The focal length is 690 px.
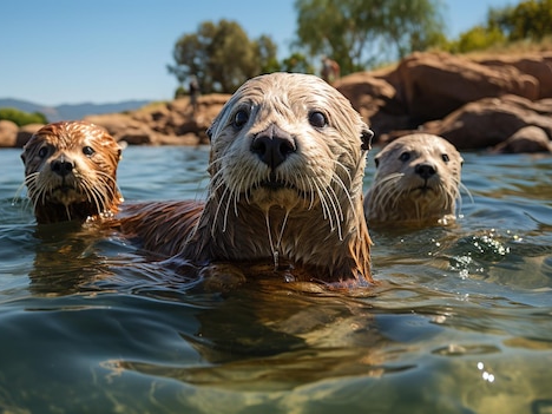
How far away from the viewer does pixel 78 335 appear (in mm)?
2900

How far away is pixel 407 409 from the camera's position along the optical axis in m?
2.23

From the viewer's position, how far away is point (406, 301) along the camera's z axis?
12.3 feet

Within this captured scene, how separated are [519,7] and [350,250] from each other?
1782 inches

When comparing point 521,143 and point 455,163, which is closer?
point 455,163

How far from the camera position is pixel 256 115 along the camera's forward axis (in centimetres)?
366

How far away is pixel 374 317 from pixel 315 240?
27.8 inches

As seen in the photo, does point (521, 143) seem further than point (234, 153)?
Yes

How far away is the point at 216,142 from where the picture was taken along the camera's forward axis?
12.7 ft

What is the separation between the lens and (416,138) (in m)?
7.50

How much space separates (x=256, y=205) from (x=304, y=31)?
5216 cm

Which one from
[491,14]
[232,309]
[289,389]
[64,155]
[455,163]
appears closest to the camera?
[289,389]

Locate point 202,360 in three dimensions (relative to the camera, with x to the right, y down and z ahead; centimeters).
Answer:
(-29, 60, 269)

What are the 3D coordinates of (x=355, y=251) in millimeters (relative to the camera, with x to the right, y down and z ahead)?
(464, 262, 4090)

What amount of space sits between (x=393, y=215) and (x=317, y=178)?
3.90 meters

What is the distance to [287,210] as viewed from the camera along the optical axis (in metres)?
3.59

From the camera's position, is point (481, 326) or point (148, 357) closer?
point (148, 357)

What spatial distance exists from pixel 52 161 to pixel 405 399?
14.0 ft

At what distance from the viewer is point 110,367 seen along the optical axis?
2555 mm

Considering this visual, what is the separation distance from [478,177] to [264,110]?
30.3 ft

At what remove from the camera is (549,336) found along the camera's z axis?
9.96 feet

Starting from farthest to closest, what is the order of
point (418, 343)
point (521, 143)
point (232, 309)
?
point (521, 143)
point (232, 309)
point (418, 343)

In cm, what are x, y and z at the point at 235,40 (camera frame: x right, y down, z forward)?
(-361, -1472, 6140)
